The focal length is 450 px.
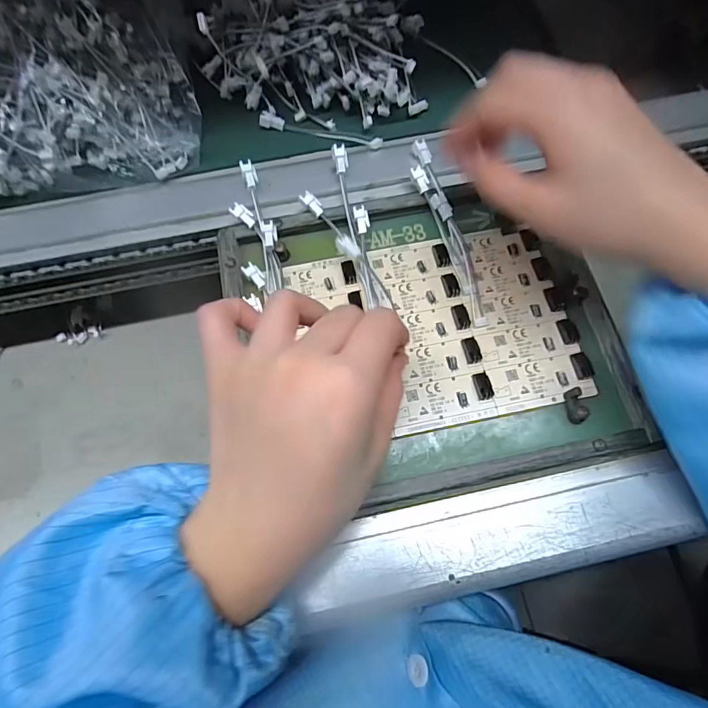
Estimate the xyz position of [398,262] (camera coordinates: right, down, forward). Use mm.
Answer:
(31, -64, 313)

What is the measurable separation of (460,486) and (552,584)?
33.17 inches

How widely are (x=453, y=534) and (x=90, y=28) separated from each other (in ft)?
1.340

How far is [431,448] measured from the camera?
27.0 cm

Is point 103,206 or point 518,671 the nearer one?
point 518,671

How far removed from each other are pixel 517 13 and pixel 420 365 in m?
0.352

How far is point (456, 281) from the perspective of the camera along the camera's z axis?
1.005ft

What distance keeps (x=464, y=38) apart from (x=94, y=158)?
35.9 centimetres

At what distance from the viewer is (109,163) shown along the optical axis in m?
0.325

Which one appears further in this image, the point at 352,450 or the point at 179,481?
the point at 179,481

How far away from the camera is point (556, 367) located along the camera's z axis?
28.6 cm

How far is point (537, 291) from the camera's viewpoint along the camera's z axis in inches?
12.02

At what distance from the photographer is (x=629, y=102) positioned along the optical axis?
205 millimetres

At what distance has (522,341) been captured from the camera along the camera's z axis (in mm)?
293

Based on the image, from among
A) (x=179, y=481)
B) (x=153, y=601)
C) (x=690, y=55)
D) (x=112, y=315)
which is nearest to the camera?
(x=153, y=601)

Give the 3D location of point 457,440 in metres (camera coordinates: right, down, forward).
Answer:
(0.063, 0.052, 0.272)

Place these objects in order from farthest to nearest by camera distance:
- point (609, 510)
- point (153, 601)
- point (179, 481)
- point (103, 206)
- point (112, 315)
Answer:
1. point (112, 315)
2. point (103, 206)
3. point (609, 510)
4. point (179, 481)
5. point (153, 601)

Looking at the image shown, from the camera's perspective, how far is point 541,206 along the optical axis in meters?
0.220

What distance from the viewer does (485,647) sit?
0.305 meters

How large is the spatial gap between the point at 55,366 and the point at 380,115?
355 mm

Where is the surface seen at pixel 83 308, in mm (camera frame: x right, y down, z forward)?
(-253, -42, 418)

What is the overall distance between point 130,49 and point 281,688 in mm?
496

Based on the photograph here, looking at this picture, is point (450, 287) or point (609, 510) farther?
point (450, 287)
